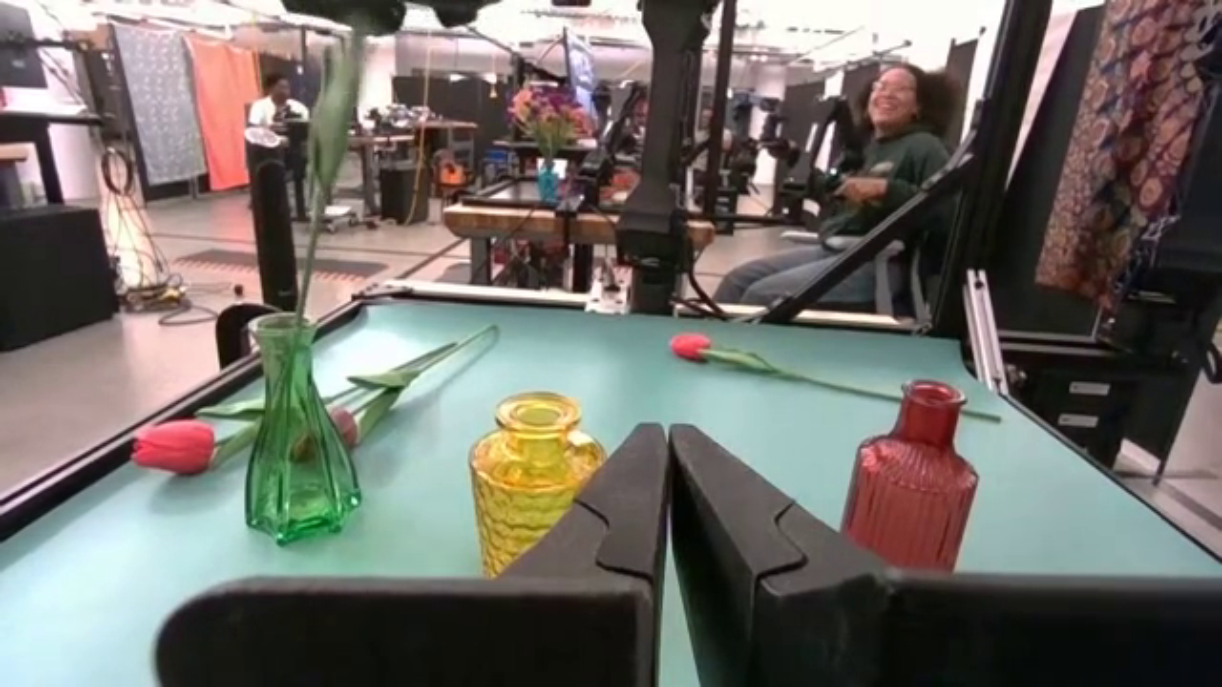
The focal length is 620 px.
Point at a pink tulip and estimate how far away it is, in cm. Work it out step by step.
Location: (176, 445)
Edges: (173, 422), (173, 472)
Size in pixels = 472 - 422 = 50 px
Real size ≈ 3.3 cm
Distance = focal length × real size / size in pixels = 620 × 3.3 / 50 = 40.9 cm
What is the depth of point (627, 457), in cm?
8.9
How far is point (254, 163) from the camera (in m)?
2.382
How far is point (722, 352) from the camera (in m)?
0.677
